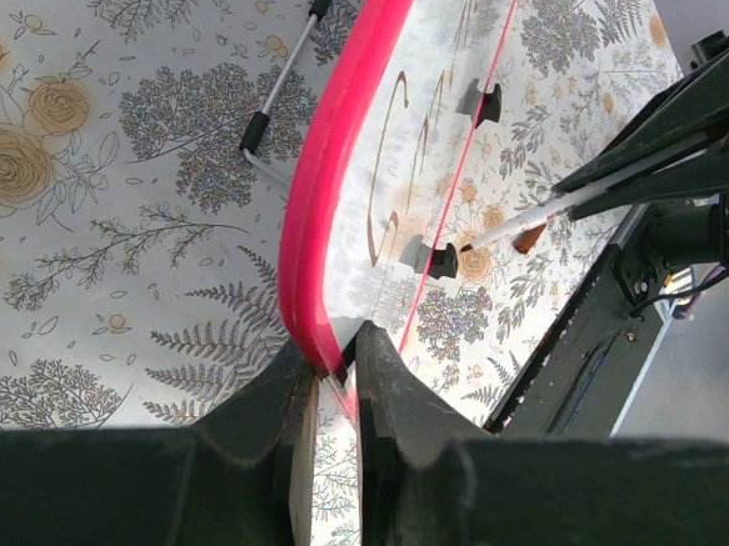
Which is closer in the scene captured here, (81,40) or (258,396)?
(258,396)

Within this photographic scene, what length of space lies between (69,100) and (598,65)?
0.534 metres

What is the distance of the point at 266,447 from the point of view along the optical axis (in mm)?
66

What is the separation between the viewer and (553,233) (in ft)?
1.679

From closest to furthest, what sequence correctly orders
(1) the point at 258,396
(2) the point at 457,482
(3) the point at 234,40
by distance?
1. (2) the point at 457,482
2. (1) the point at 258,396
3. (3) the point at 234,40

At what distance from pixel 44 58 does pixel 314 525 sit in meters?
0.308

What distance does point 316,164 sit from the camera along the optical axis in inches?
3.29

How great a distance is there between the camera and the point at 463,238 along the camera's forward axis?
0.438 metres

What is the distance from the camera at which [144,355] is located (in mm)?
286

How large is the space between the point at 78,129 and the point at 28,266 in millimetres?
76

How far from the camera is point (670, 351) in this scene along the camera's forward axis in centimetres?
62.3

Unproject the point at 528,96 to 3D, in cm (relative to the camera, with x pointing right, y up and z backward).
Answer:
(15.4, 16.6, -50.9)

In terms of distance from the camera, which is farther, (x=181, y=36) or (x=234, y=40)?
(x=234, y=40)

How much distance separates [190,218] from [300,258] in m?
0.236

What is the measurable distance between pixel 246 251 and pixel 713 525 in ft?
1.017

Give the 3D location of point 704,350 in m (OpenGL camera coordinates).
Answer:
(0.422, -0.096, -0.674)

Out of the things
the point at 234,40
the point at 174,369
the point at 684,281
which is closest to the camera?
the point at 174,369

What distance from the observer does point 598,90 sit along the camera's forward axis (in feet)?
1.919

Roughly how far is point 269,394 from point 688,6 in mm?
851

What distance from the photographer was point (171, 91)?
0.306 m

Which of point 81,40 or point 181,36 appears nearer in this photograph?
point 81,40

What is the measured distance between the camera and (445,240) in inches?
16.83

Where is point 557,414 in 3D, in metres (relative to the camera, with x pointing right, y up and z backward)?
(0.174, -0.128, -0.491)
